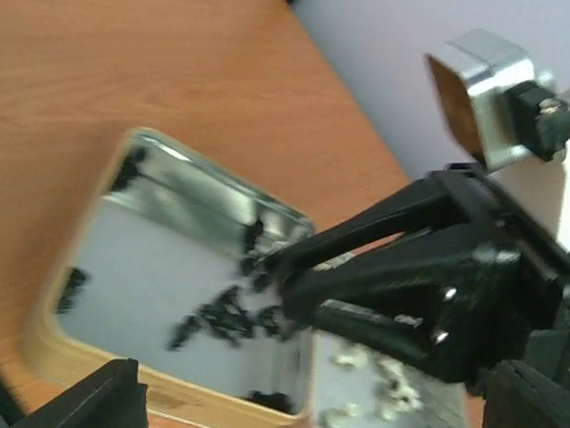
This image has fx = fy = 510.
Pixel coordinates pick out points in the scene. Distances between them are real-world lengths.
measured distance pixel column 261, row 312 to pixel column 8, row 366:
19 centimeters
Distance (pixel column 208, row 102, pixel column 127, row 345):
29 centimeters
measured distance pixel column 13, row 272 to pixel column 235, row 331:
16 centimeters
pixel column 127, row 345 depth from viewpoint:
35 centimeters
distance from camera to pixel column 195, row 13:
62 centimeters
depth at pixel column 261, row 312:
43 centimeters
closest to lens, pixel column 235, row 331 or pixel column 8, row 366:
pixel column 8, row 366
lens-to-pixel column 13, row 272 distance:
33 centimeters
